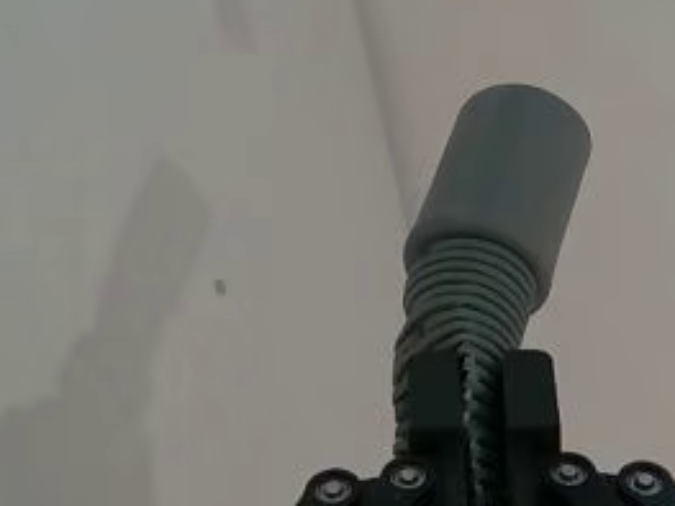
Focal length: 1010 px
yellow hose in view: No.
pixel of the hose: (463,314)
